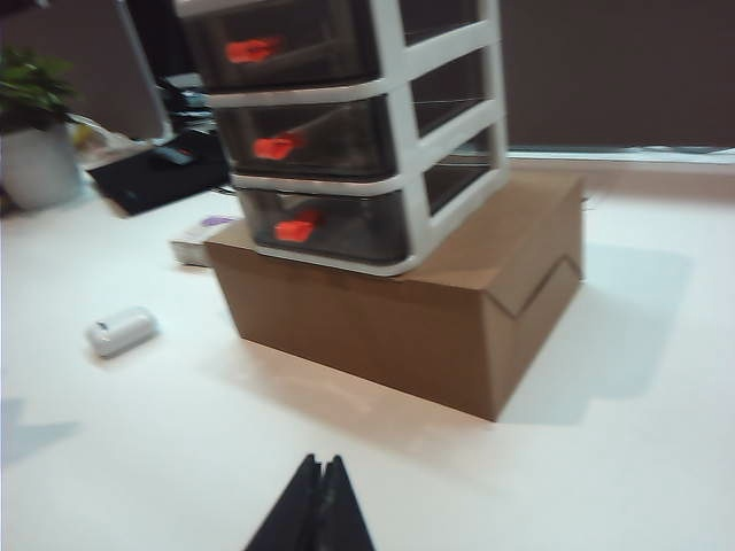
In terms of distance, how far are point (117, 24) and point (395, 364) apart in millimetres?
1180

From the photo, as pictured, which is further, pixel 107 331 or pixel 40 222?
pixel 40 222

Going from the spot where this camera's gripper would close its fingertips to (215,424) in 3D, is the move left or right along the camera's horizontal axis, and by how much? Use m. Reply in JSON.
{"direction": "left", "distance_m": 0.100}

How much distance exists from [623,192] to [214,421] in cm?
47.6

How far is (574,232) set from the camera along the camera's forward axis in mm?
393

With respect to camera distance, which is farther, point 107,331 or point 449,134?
point 107,331

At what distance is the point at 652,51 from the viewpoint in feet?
1.865

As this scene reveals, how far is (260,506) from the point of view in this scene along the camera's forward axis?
291mm

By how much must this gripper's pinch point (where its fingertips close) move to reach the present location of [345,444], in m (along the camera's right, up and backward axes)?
(-0.009, -0.067, -0.224)

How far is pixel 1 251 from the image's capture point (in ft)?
2.570

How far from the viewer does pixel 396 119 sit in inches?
10.78

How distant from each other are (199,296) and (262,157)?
0.895 feet

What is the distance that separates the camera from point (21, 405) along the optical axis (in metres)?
0.419

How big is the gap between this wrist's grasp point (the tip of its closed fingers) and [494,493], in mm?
204

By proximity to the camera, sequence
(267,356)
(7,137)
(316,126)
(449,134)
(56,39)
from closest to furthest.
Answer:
(316,126) → (449,134) → (267,356) → (7,137) → (56,39)

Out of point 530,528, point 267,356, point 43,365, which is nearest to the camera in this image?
point 530,528

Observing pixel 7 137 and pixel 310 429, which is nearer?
pixel 310 429

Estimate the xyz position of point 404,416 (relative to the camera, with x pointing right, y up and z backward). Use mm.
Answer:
(19, -90, -331)

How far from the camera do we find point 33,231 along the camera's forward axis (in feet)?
2.767

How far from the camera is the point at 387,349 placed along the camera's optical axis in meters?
0.335

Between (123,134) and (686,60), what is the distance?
4.052 feet

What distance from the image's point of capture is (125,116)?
51.02 inches

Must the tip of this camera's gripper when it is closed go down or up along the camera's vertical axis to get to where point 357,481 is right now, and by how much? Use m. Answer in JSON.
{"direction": "down", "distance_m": 0.080}

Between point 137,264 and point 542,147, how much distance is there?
21.35 inches

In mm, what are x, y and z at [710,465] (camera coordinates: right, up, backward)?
(169, -96, -263)

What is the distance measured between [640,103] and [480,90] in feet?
1.124

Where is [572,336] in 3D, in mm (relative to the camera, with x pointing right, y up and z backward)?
(140, -45, -371)
